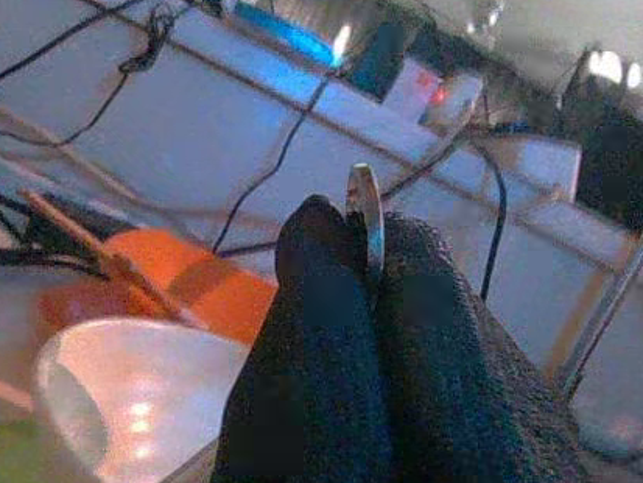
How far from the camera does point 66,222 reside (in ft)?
1.02

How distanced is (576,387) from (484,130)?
0.26 m

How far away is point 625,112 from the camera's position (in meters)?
0.71

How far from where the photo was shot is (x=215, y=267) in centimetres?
46.9

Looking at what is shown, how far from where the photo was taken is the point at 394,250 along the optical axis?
8.4cm

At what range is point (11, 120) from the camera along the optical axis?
515 millimetres

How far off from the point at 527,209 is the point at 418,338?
1.799ft

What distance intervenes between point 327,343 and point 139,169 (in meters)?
0.51

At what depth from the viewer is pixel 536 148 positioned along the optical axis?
1.906 feet

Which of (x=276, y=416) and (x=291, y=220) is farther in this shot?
(x=291, y=220)

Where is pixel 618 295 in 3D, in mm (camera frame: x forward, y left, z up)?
(600, -280, -50)

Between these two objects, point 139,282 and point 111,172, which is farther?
point 111,172

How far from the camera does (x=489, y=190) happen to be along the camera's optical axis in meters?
0.58

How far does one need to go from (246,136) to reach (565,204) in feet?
1.00

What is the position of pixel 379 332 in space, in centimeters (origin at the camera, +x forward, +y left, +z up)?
(7.5, -0.7, -1.1)

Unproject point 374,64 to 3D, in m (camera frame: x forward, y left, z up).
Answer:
(0.620, -0.053, 0.177)

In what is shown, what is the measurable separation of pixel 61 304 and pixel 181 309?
0.222ft

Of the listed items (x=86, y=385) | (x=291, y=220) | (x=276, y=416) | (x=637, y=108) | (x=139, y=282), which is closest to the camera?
(x=276, y=416)

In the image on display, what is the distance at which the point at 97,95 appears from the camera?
526 mm

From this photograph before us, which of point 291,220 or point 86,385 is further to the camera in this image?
point 86,385

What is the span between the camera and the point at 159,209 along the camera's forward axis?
1.797ft

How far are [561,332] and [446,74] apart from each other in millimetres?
282

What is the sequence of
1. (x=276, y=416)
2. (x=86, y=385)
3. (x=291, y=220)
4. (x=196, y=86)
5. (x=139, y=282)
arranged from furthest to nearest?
1. (x=196, y=86)
2. (x=139, y=282)
3. (x=86, y=385)
4. (x=291, y=220)
5. (x=276, y=416)
